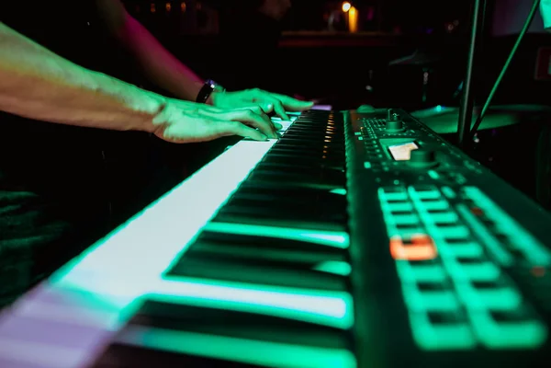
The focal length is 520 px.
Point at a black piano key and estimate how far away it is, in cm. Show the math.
Location: (238, 326)
Endpoints: (137, 313), (348, 339)
Size in the image = sqrt((348 - 137)^2 + (339 - 313)^2) = 213 px
True size ≈ 8.4 cm
Distance = focal length * true size / size in the image = 520 * 8.4 / 213 = 20.5 cm
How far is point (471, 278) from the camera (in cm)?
21.5
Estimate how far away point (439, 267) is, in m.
0.22
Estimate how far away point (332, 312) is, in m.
0.21
